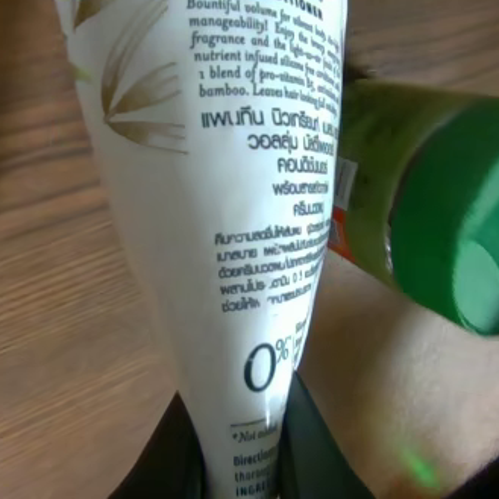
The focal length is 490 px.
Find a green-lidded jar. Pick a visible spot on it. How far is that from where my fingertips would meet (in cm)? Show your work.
Where the fingertips would meet: pixel (242, 401), depth ≈ 9.5 cm
Green-lidded jar: pixel (473, 172), depth ≈ 12.7 cm
Ahead = object depth - fingertip depth = 12.7 - 9.5 = 3.2 cm
Right of the fingertips ≈ 5.9 cm
Down from the fingertips ≈ -4.8 cm
Total distance = √(ahead² + right² + down²) = √(3.2² + 5.9² + (-4.8)²) = 8.3 cm
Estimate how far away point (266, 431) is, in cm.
7.0
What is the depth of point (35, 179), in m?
0.149
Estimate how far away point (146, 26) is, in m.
0.065
